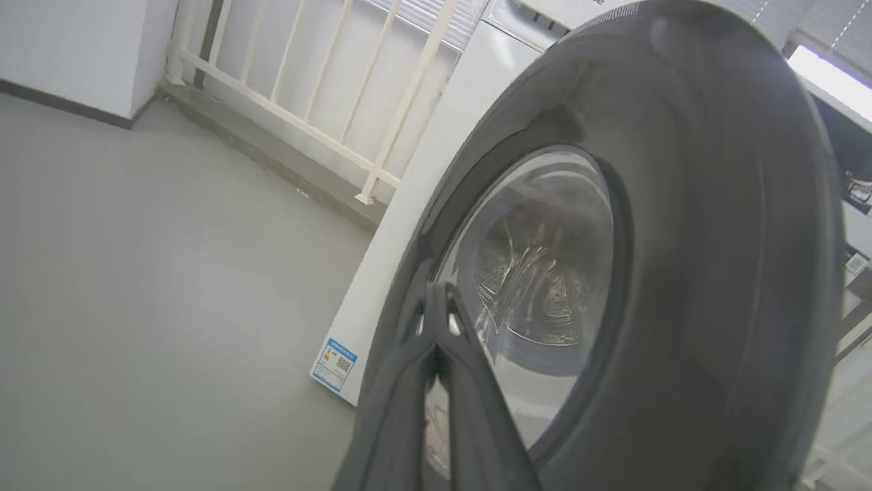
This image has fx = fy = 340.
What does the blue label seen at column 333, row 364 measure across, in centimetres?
6.4 centimetres or so.
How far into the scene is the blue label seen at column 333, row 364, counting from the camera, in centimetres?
62.6 centimetres, roughly.
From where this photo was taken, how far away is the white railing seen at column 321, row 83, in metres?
Roughly 1.293 metres from the viewpoint.
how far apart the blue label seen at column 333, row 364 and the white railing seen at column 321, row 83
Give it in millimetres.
Roughly 1104 millimetres.
